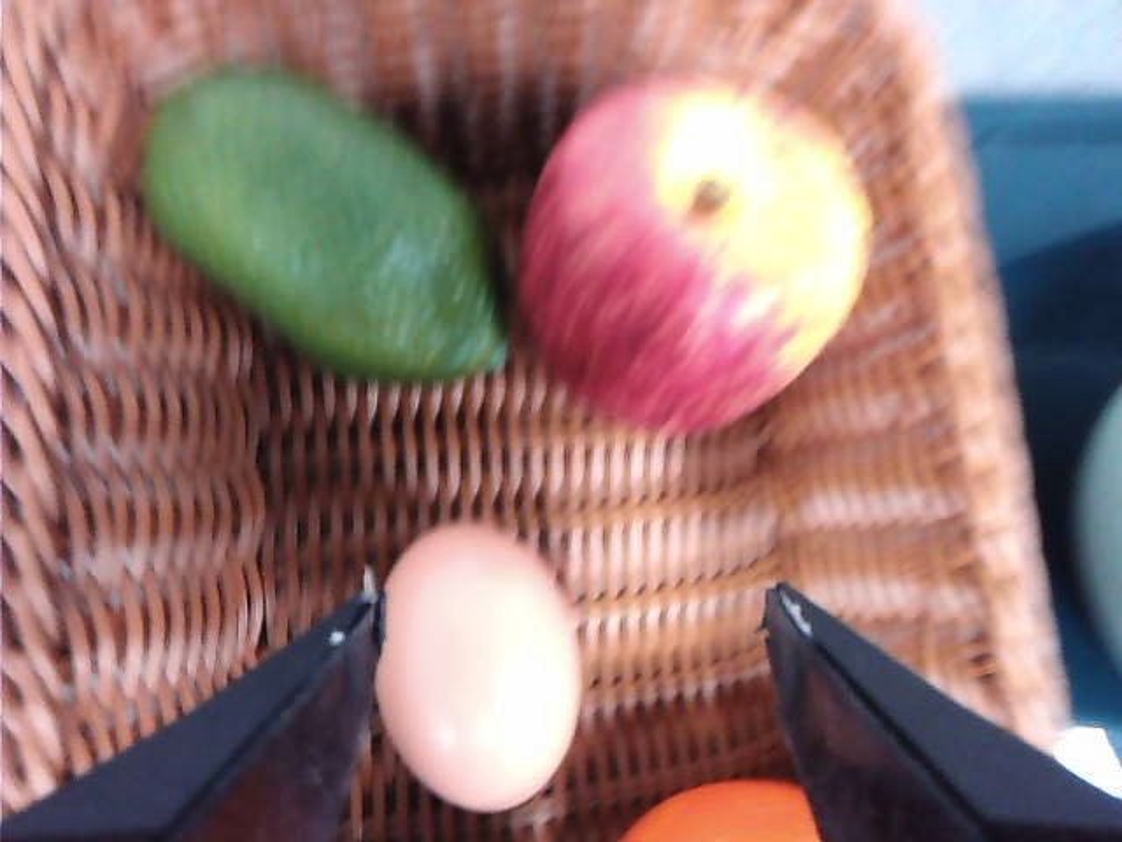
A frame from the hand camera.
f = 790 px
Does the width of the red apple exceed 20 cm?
No
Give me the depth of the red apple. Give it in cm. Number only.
14.3
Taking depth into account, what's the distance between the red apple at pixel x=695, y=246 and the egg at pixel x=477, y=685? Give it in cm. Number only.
9.4
